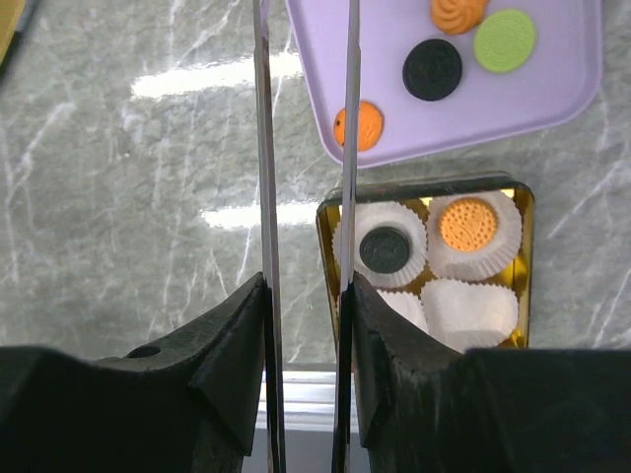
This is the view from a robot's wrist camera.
**Question:** Report the point-to-point distance between the tray near x=552, y=108 and the tin near x=524, y=202. I need it in m. A rough figure will do.
**Answer:** Straight line: 0.08 meters.

**Question:** I want to know how far the spot at pixel x=578, y=94 is from the camera. I need it in m. A rough figure will do.
**Answer:** It's roughly 0.30 meters from the lens.

**Question:** If I'm looking through this camera, how far away is the tin near x=524, y=202 (m)? A rough figure will do.
**Answer:** I'd estimate 0.30 meters.

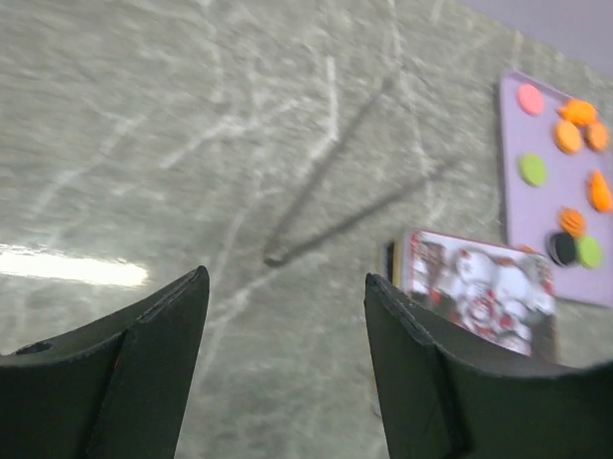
**Question:** Report the point-to-point distance between the spot at pixel x=558, y=97 and the lilac tray near x=542, y=207. I need it in m. A rough figure will do.
**Answer:** Straight line: 0.20 meters.

**Question:** I want to know how far the spot at pixel x=575, y=229 is from the camera. I need it in m. A rough figure will do.
**Answer:** It's roughly 0.52 meters from the lens.

**Question:** If I'm looking through this camera, how far away is the spot at pixel x=206, y=35 (m)? A rough figure will do.
**Answer:** I'd estimate 0.38 meters.

